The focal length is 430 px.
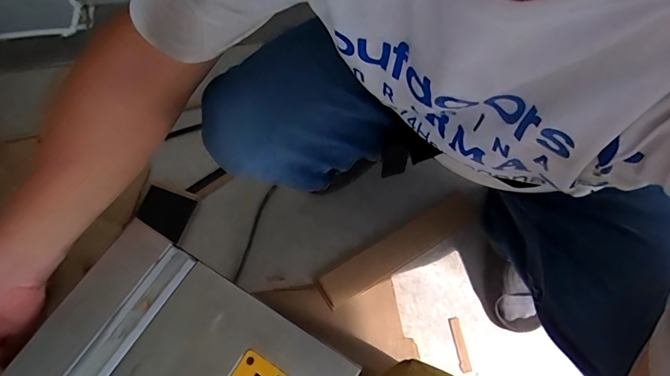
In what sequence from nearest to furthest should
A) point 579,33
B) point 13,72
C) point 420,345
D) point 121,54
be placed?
point 579,33 → point 121,54 → point 420,345 → point 13,72

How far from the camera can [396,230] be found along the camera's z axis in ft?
2.613

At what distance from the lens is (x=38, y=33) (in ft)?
3.204

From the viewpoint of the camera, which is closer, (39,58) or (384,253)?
(384,253)

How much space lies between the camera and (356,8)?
0.976 feet

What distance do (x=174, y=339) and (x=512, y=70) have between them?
0.393 m

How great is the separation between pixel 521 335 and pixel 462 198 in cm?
25.8

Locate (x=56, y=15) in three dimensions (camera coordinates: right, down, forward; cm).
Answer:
(-66.1, -41.1, 102.0)

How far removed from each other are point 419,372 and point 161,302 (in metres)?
0.293

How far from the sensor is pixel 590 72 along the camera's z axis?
0.716 ft

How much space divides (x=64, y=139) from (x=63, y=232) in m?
0.094

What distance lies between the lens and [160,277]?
46.4cm

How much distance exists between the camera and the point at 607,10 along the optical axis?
18.9cm

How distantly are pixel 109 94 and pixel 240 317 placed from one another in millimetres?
253

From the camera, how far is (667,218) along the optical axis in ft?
1.172

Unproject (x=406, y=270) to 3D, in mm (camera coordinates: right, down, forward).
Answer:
(127, 146, 763)

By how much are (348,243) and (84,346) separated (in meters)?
0.453

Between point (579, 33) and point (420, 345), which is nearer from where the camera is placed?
point (579, 33)

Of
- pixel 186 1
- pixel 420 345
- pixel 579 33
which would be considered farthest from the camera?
pixel 420 345

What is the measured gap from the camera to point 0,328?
465 mm

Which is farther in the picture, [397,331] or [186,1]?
[397,331]

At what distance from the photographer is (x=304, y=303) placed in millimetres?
727

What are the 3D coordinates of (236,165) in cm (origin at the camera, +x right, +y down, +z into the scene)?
(-10.1, -2.4, 44.3)
